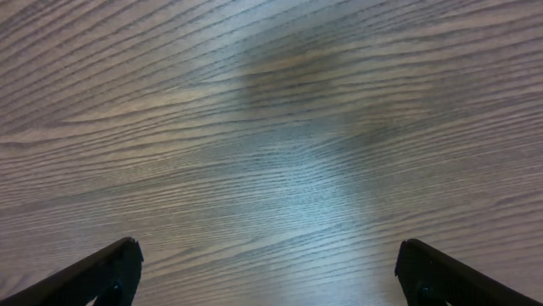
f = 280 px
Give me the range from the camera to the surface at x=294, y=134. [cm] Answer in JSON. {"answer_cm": 23.4}
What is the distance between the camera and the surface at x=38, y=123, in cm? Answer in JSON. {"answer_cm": 24.8}
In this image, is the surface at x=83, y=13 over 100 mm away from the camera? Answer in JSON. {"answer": true}
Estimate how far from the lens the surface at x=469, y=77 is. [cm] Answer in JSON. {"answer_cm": 20.5}
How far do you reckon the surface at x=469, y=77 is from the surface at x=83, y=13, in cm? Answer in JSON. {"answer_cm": 29.5}
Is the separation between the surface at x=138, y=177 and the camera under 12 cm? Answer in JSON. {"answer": false}
